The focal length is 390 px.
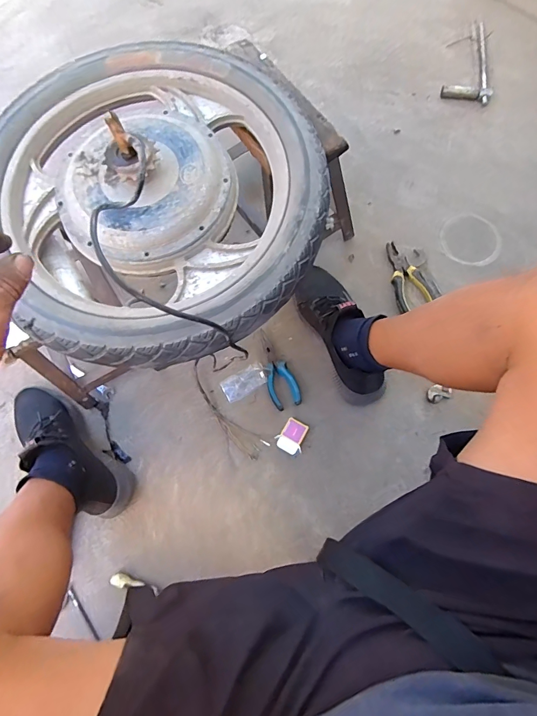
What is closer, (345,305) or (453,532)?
(453,532)

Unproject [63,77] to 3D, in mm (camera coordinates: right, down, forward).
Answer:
(-276, -378, 521)

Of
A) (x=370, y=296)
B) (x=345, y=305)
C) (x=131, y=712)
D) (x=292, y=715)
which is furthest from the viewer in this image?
(x=370, y=296)

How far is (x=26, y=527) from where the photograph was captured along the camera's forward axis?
449 millimetres

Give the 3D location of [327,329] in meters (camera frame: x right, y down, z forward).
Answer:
(0.102, -0.050, 0.668)

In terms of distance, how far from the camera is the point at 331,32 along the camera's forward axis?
916mm

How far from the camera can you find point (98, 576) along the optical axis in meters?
0.676

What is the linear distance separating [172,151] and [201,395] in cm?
41.8

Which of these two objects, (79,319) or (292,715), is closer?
(292,715)

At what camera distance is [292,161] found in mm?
491

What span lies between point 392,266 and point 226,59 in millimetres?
461

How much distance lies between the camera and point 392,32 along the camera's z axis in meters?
0.886

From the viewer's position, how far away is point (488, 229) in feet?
2.628

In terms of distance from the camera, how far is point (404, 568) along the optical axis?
384 mm

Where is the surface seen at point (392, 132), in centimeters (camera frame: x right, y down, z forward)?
(27.2, -49.6, 84.8)

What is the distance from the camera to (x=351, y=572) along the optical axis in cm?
41.2

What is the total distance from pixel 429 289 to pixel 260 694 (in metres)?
0.698

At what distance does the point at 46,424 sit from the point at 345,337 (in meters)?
0.526

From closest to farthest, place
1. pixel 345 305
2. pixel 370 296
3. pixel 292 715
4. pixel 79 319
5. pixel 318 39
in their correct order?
pixel 292 715 → pixel 79 319 → pixel 345 305 → pixel 370 296 → pixel 318 39

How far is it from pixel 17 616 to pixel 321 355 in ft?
1.894

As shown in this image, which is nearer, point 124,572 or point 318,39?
point 124,572

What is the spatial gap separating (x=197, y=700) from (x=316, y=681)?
0.354 ft

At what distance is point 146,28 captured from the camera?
0.949 m
